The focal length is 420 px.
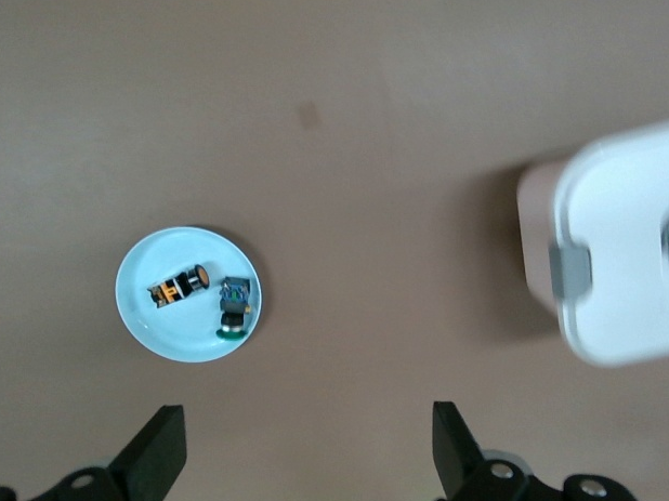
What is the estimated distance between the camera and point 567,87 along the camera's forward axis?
1.720 ft

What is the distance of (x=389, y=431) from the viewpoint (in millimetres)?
627

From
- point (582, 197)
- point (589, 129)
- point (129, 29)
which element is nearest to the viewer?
point (582, 197)

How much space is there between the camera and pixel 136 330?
1.831 ft

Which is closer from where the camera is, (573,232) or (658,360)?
(573,232)

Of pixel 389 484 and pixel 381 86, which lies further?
pixel 389 484

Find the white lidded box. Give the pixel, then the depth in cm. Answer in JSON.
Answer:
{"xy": [620, 260], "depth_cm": 41.7}

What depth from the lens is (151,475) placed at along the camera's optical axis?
0.403ft

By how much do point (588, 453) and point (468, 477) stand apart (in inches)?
28.03

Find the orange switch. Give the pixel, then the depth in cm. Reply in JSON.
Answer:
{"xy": [181, 286], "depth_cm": 52.5}

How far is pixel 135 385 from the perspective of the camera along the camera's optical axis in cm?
58.9

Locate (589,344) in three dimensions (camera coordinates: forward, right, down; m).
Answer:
(0.440, 0.271, 0.100)

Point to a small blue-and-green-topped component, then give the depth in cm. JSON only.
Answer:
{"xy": [237, 305], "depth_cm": 53.9}

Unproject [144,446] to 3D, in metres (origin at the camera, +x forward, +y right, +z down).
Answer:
(0.120, -0.055, 0.056)

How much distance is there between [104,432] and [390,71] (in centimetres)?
63.3

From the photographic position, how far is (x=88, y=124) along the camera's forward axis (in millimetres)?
506

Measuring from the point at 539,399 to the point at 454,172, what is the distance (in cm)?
37.3

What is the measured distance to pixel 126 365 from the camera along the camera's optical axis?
581 millimetres

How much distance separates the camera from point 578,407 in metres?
0.635

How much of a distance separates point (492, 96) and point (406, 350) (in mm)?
356

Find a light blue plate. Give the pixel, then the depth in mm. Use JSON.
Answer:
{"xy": [167, 325], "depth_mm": 570}
